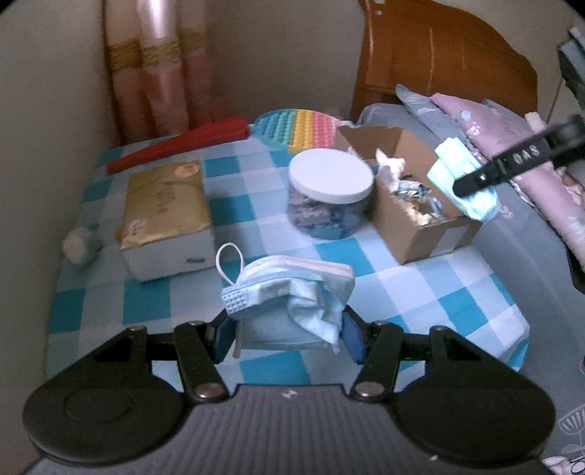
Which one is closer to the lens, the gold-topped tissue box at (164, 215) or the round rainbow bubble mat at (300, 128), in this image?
gold-topped tissue box
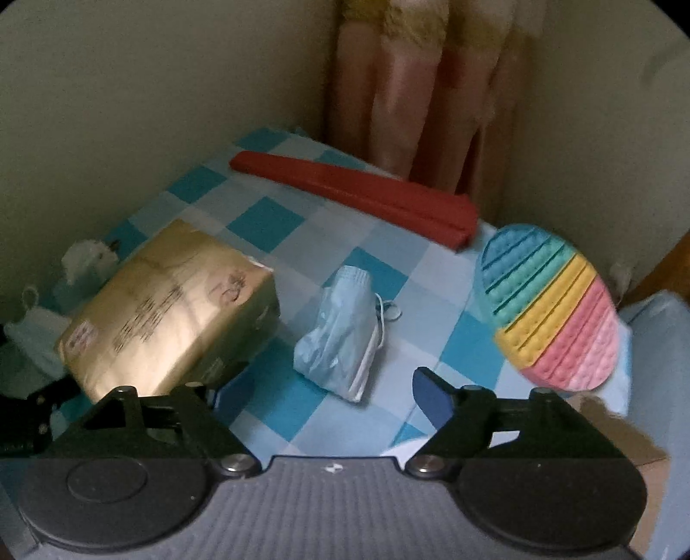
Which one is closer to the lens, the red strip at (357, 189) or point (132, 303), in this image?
point (132, 303)
